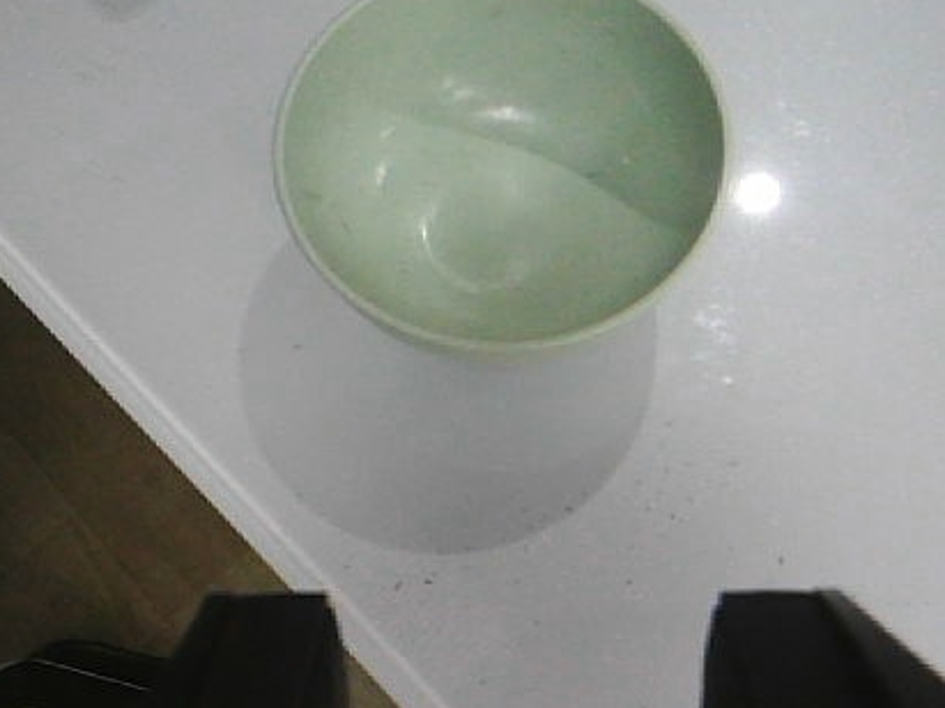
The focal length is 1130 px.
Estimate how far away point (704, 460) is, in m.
0.363
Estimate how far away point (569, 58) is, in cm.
36.8
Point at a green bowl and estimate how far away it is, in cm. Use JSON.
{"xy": [502, 134], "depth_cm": 38.0}
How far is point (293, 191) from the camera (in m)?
0.320
